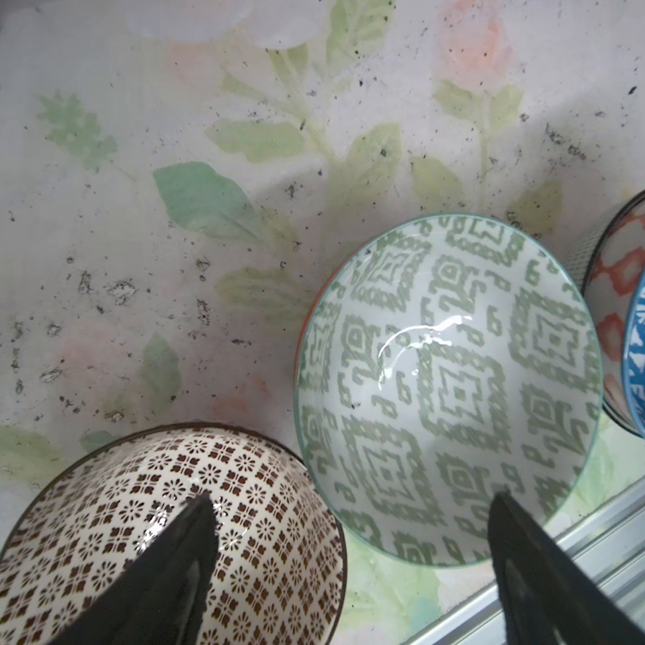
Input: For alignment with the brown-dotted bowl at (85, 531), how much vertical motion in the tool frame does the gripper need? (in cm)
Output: 5 centimetres down.
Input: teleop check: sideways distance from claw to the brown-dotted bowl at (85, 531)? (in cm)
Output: 11 centimetres to the left.
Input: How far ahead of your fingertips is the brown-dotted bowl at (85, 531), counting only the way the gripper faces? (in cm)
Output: Roughly 3 centimetres.
